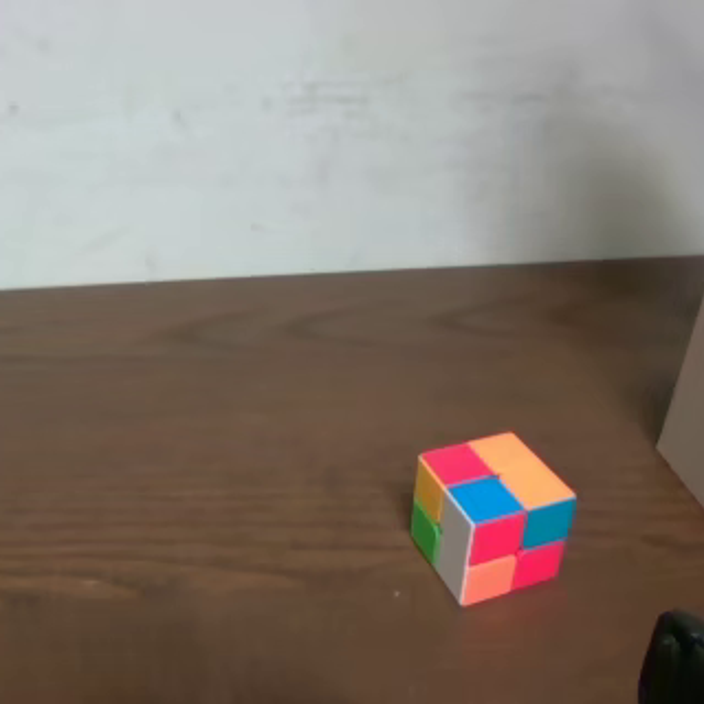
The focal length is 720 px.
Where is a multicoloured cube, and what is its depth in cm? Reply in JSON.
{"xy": [493, 504], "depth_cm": 29.1}
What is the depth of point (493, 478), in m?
0.306
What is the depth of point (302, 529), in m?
0.354
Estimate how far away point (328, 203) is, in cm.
58.3
